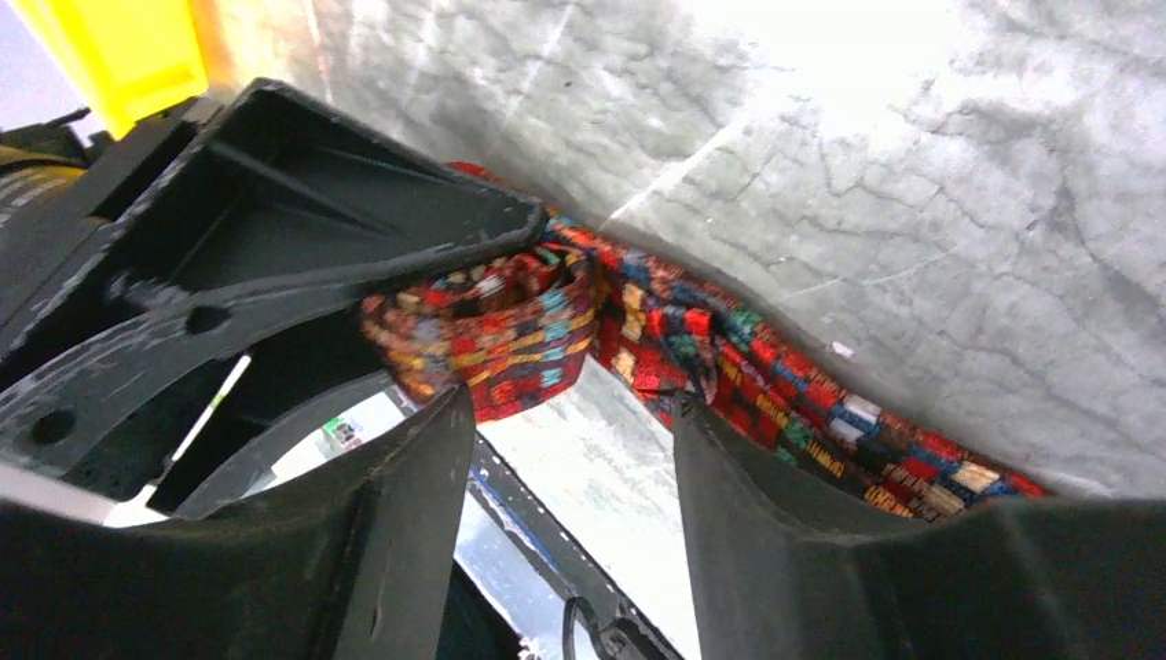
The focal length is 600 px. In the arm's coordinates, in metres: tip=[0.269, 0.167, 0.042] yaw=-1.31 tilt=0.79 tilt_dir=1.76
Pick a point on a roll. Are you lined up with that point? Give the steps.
Roll: pixel (481, 330)
Where the gripper would land if lowered vertically: (639, 348)
Offset right in the picture ≈ -0.019 m
Offset up in the picture ≈ 0.019 m
Picture right, in the arm's axes = (cos(yaw), sin(yaw)) = (cos(-1.31), sin(-1.31)) = (0.258, -0.966)
Picture up, in the arm's axes = (-sin(yaw), cos(yaw)) = (0.966, 0.258)
Move = offset right · picture right + offset up · picture up = -0.019 · (0.258, -0.966) + 0.019 · (0.966, 0.258) = (0.013, 0.023) m
Target = tip + move = (0.269, 0.167) + (0.013, 0.023) = (0.282, 0.190) m
Length of the move = √(0.013² + 0.023²) = 0.026 m
Lined up (within 0.02 m)? 0.026 ≥ 0.02, so no
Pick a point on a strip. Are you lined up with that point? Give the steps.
Strip: pixel (811, 413)
Where the gripper would land if lowered vertically: (639, 348)
Offset right in the picture ≈ 0.048 m
Offset up in the picture ≈ 0.015 m, ignoring height (the point only appears below the landing spot because of the viewpoint)
Picture right, in the arm's axes = (cos(yaw), sin(yaw)) = (cos(-1.31), sin(-1.31)) = (0.258, -0.966)
Picture up, in the arm's axes = (-sin(yaw), cos(yaw)) = (0.966, 0.258)
Move = offset right · picture right + offset up · picture up = 0.048 · (0.258, -0.966) + 0.015 · (0.966, 0.258) = (0.027, -0.042) m
Target = tip + move = (0.269, 0.167) + (0.027, -0.042) = (0.296, 0.125) m
Length of the move = √(0.027² + (-0.042)²) = 0.050 m
Lined up (within 0.02 m)? 0.050 ≥ 0.02, so no
